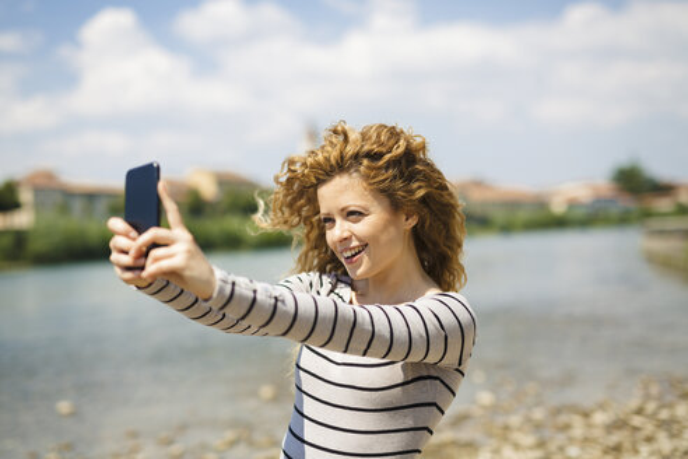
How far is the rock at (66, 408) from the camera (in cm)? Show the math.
Edge pixels: (55, 407), (75, 407)
Real size ~ 30.2 cm
Size in pixels = 75 - 55 = 20 px
Focal length ~ 590 px
Depth = focal length * real size / size in pixels = 590 * 30.2 / 20 = 890.9 cm
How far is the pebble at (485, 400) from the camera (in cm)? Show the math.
Edge pixels: (475, 398), (496, 398)
Real size ~ 28.8 cm
Size in pixels = 496 - 475 = 21 px
Depth = focal length * real size / size in pixels = 590 * 28.8 / 21 = 809.1 cm
